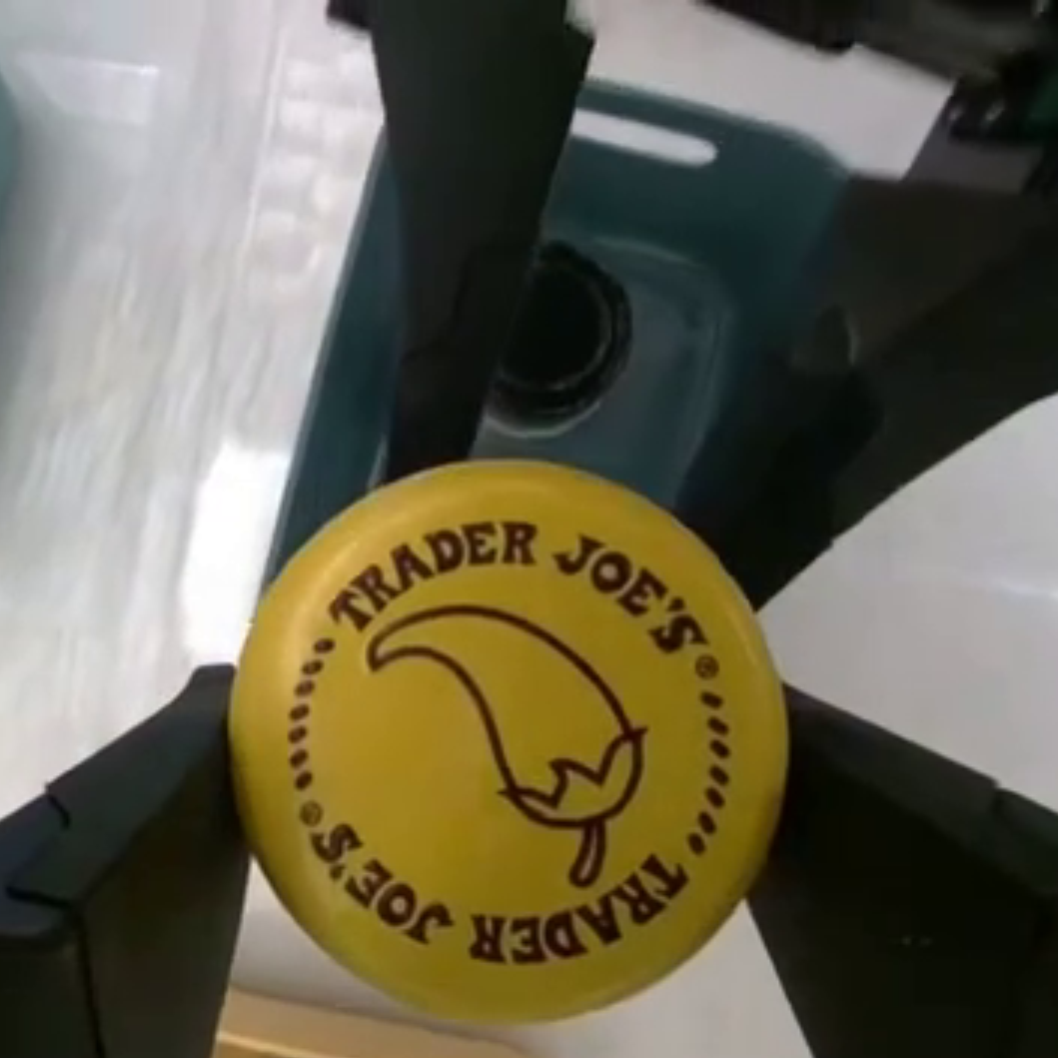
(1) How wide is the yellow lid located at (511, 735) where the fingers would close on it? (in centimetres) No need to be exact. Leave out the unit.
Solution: 5
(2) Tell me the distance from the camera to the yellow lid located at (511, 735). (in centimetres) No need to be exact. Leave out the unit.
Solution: 8
